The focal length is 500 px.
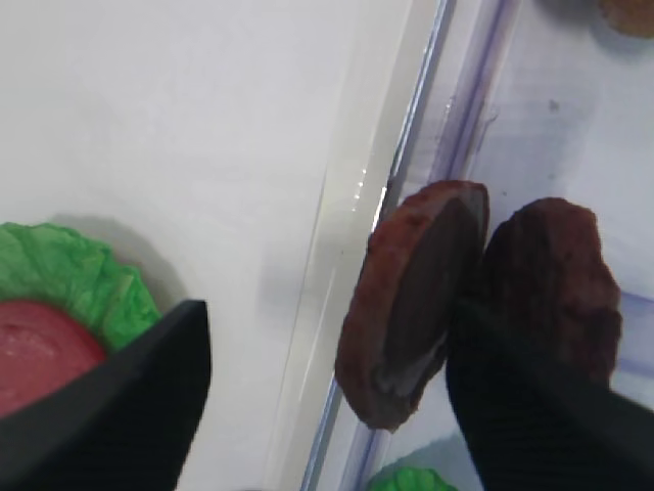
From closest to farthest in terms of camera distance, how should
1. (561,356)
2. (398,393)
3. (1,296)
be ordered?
(561,356)
(398,393)
(1,296)

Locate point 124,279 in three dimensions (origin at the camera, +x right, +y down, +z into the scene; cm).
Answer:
(-8.2, 2.0, 20.1)

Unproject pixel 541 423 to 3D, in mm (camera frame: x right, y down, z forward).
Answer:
(31, 29, 75)

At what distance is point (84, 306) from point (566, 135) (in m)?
0.211

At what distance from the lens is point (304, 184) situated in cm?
21.5

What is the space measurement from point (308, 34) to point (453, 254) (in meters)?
0.110

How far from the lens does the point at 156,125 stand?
21.5cm

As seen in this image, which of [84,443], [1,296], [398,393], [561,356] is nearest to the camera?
[84,443]

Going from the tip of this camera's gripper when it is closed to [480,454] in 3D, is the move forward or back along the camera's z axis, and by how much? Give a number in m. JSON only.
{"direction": "back", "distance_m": 0.021}

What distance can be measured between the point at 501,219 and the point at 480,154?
0.030 metres

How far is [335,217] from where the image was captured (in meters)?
0.216

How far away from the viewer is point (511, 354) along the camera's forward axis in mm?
91

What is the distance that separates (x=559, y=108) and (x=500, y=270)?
77 millimetres

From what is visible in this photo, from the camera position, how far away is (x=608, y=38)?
8.06 inches

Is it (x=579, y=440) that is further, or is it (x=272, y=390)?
(x=272, y=390)

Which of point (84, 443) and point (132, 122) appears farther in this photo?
point (132, 122)

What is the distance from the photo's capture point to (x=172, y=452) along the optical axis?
9.7cm

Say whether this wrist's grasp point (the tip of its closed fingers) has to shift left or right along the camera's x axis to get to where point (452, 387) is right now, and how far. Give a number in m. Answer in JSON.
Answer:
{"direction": "right", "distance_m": 0.029}

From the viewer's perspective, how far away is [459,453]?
23.2 cm

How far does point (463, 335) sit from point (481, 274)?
9.9 cm

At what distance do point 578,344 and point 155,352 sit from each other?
0.328 feet

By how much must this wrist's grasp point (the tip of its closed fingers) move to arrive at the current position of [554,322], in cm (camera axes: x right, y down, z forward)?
(5.9, -0.1, 0.8)

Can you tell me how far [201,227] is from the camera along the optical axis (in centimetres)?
22.0

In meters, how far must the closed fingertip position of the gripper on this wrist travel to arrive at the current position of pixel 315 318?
0.102

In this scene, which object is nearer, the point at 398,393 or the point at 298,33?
the point at 398,393

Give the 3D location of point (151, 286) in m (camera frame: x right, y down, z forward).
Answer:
(-0.080, 0.026, 0.224)

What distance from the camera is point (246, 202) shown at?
0.217m
